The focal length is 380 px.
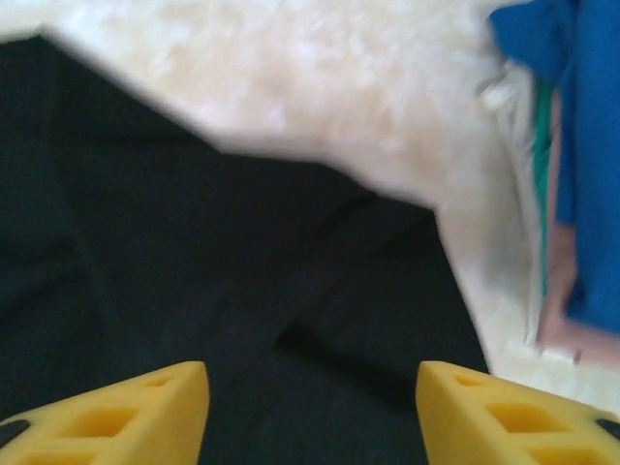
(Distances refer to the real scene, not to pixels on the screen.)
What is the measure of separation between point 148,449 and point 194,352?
0.152m

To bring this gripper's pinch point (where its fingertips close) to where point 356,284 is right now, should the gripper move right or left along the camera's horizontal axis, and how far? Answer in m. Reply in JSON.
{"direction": "right", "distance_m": 0.027}

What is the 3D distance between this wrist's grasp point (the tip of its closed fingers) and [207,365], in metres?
0.131

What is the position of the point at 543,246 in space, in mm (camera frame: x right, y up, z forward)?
(132, -6, 213)

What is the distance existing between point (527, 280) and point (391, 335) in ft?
0.330

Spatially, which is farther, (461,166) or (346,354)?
(461,166)

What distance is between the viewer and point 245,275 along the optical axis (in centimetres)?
22.2

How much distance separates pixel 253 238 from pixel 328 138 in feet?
0.277

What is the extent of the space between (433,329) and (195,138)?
188 mm

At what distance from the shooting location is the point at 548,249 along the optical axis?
0.659 ft

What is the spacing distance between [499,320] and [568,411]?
0.621ft

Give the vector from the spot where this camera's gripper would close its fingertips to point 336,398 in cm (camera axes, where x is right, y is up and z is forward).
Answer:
(1.4, -5.6, 12.1)

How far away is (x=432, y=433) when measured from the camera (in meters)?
0.084

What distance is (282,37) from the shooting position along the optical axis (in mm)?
264

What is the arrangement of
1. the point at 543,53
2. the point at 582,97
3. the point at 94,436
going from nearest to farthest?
1. the point at 94,436
2. the point at 582,97
3. the point at 543,53

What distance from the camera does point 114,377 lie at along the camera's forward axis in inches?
7.82

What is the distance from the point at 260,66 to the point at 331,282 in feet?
0.501

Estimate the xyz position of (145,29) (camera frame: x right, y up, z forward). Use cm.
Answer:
(-11.0, 13.9, 25.2)

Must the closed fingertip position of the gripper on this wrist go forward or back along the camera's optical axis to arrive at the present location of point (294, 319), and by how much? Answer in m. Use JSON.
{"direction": "forward", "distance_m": 0.127}

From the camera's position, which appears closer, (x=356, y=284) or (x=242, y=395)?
(x=242, y=395)

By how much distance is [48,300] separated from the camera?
205 millimetres

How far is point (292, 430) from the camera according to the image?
207mm

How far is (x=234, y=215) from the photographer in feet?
0.750

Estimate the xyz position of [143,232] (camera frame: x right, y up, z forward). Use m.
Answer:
(-0.096, 0.003, 0.219)

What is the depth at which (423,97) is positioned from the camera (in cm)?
26.8

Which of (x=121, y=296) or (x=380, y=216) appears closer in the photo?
(x=121, y=296)

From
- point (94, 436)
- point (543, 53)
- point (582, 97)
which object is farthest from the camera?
point (543, 53)
